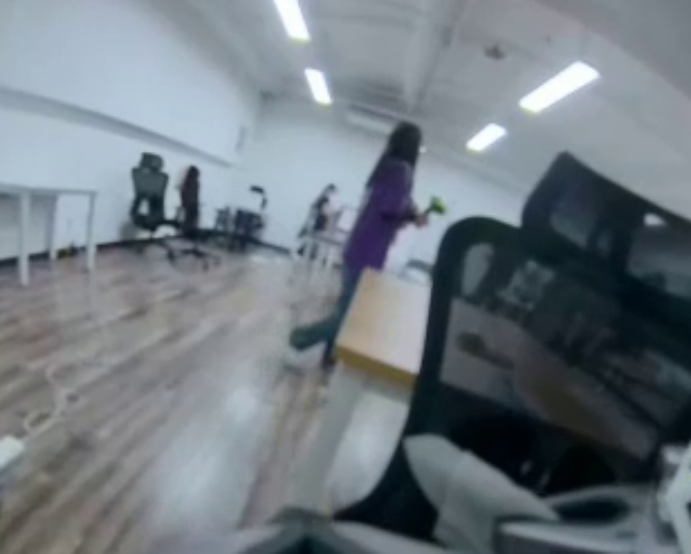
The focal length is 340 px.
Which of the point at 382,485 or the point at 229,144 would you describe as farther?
the point at 229,144

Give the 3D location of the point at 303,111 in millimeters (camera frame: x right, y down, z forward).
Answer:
(-689, -3047, 6059)

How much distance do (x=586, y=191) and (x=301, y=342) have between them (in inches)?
71.43

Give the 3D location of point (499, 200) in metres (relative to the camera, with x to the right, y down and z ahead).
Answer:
(2.674, -1.395, 5.866)

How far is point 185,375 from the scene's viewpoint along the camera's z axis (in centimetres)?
151.7

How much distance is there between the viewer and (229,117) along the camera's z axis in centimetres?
520.3

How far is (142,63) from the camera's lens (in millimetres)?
2970

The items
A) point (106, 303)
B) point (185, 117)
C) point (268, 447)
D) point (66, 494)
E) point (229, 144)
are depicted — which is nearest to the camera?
point (66, 494)

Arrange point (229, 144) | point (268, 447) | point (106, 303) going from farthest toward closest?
point (229, 144) → point (106, 303) → point (268, 447)

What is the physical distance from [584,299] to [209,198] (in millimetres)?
5924

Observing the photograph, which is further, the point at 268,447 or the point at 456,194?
the point at 456,194

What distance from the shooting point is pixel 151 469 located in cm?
88.5

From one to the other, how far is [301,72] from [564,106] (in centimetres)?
368.1

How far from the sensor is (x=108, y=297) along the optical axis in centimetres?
213.4

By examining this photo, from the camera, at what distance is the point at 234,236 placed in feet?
17.373

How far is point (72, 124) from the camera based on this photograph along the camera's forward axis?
7.984 ft

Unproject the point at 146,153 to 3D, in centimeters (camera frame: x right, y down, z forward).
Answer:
(-210.7, -145.3, 335.1)

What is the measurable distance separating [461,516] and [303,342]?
1912 mm

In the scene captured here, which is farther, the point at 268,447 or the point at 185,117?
the point at 185,117

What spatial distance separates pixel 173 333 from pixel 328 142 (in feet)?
16.472

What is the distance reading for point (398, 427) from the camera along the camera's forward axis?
5.640 ft

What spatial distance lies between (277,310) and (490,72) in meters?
3.877

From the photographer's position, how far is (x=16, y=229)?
6.758ft
